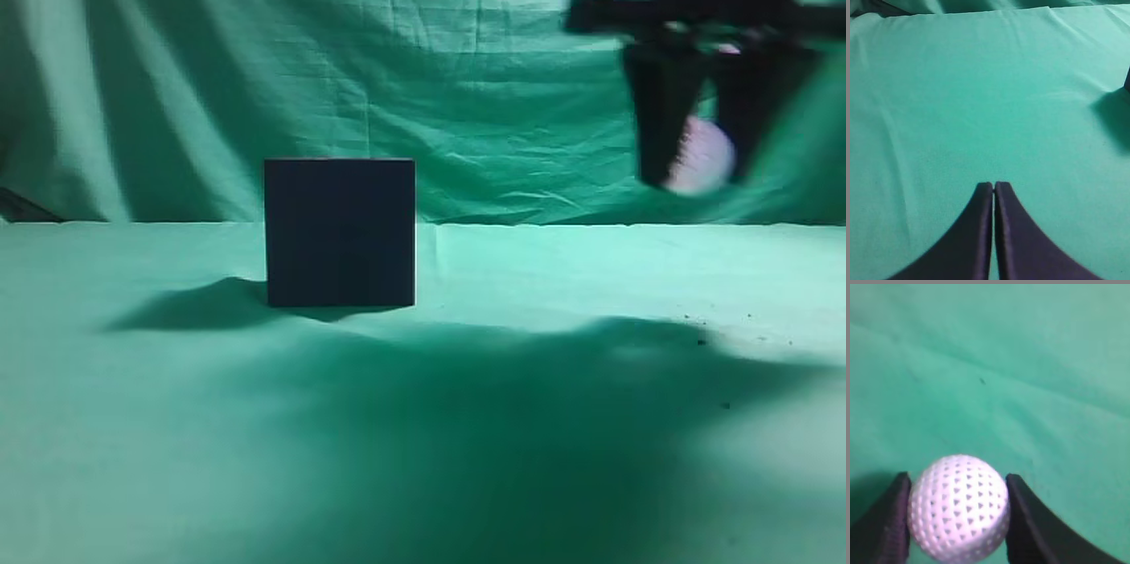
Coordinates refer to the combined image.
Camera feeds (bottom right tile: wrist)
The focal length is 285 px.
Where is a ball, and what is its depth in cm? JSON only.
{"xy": [959, 506], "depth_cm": 9.3}
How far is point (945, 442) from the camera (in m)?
0.190
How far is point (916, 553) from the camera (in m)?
0.203
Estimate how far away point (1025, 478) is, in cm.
19.6
